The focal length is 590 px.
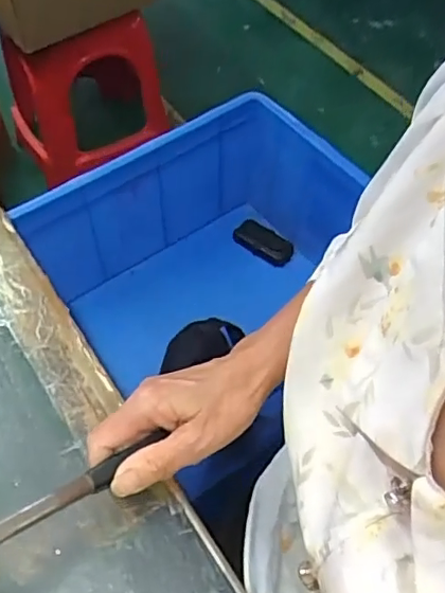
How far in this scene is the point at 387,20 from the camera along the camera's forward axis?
2.15m

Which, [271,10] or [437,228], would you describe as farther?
[271,10]

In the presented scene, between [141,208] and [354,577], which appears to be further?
[141,208]

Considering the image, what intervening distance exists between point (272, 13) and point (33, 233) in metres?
1.61

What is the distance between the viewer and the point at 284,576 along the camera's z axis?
17.39 inches

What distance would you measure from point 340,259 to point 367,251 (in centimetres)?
1.7

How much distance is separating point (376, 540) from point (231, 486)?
0.961 ft

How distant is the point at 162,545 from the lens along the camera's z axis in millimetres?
411

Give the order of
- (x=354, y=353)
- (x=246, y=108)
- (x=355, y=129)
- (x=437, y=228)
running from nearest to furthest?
(x=437, y=228) → (x=354, y=353) → (x=246, y=108) → (x=355, y=129)

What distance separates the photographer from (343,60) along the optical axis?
1.97 meters

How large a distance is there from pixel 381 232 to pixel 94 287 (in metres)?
0.70

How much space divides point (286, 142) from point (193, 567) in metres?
0.69

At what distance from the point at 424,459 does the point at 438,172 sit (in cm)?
13.6

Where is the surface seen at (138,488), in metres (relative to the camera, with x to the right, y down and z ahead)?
(-0.055, 0.125, 0.386)

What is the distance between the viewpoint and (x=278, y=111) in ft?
3.00

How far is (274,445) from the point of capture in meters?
0.58

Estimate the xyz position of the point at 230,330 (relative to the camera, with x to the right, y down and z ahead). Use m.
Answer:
(0.012, 0.052, 0.903)

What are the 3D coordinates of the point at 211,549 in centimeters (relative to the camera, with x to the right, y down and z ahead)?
(-0.8, 17.6, 41.3)

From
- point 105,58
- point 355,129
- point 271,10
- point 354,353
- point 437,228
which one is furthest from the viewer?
point 271,10

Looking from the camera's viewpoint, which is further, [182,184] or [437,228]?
[182,184]

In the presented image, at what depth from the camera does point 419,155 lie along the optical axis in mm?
296

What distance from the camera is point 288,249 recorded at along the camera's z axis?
40.24 inches

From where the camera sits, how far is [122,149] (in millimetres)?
1510
